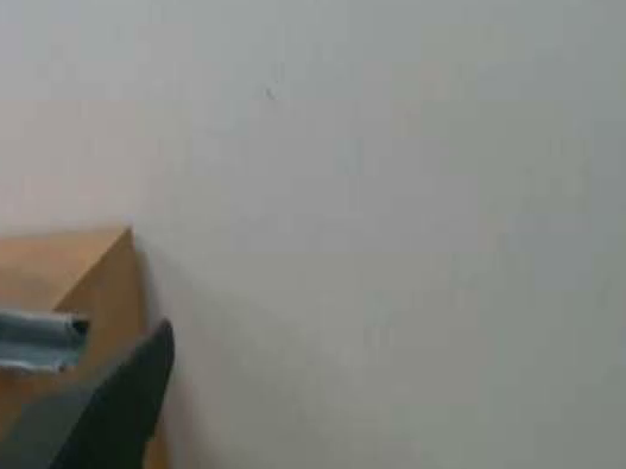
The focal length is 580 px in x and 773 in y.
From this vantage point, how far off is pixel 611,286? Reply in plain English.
The scene depth at pixel 611,286 is 70.1 centimeters.
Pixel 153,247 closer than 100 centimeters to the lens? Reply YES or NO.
YES
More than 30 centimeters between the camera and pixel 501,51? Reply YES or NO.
YES
